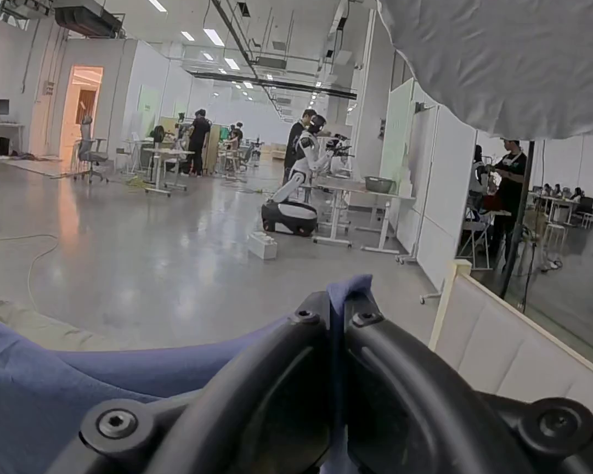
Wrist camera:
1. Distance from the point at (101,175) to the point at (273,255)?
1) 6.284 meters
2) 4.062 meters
2
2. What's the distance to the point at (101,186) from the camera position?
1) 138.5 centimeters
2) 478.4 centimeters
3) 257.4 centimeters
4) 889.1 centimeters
2
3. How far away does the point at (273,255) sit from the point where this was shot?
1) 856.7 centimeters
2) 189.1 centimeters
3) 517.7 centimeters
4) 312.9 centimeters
4
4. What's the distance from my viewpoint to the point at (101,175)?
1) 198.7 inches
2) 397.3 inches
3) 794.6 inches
1
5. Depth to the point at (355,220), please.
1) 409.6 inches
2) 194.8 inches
2
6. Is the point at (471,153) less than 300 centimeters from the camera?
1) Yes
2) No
1
